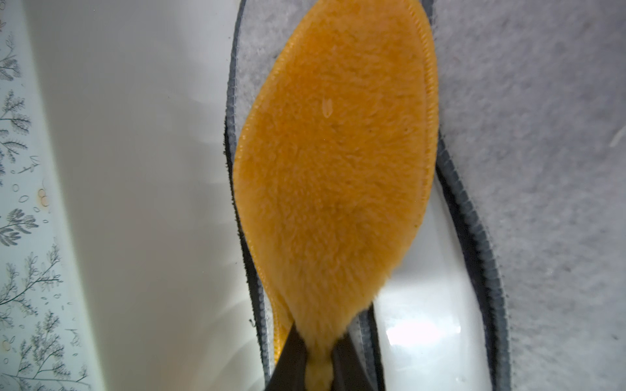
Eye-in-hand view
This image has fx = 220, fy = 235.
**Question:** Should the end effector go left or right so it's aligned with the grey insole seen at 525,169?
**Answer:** right

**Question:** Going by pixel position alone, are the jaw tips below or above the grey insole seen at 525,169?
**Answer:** below

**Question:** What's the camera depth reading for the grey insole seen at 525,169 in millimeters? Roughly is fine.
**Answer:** 84 mm

